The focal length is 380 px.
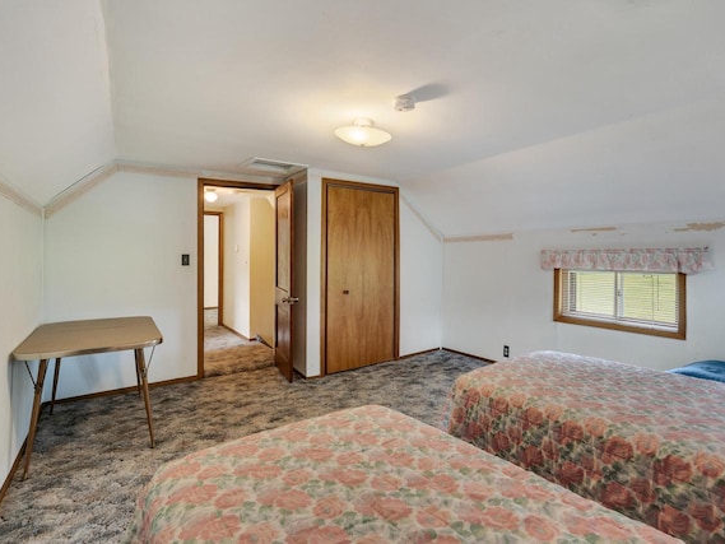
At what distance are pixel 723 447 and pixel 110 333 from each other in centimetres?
332

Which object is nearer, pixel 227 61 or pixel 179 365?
pixel 227 61

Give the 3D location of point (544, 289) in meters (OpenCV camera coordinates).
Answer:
(1.90, 0.19, 3.90)

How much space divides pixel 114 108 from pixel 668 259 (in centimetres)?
404

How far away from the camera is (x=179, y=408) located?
3164 mm

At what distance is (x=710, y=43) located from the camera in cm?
146

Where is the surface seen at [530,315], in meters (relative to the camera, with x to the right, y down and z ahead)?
(1.80, 0.46, 4.01)

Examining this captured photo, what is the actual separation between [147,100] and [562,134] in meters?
2.56

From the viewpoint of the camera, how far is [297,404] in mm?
3253

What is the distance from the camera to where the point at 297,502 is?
987mm

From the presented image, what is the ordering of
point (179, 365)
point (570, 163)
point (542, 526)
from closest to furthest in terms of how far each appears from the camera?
point (542, 526) → point (570, 163) → point (179, 365)

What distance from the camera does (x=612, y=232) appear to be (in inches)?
131

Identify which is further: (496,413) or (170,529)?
(496,413)

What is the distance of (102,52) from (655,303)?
162 inches

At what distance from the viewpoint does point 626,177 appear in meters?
2.77

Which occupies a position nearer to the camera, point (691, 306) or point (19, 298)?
point (19, 298)

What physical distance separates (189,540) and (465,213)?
156 inches

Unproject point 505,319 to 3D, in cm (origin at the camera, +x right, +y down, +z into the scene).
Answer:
(161, 53, 424)

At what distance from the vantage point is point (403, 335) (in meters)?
4.57

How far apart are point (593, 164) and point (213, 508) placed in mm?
3102

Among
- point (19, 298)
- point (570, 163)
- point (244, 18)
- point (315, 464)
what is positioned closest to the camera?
point (315, 464)

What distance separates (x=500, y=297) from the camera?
14.1ft

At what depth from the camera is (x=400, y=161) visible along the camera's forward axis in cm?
343
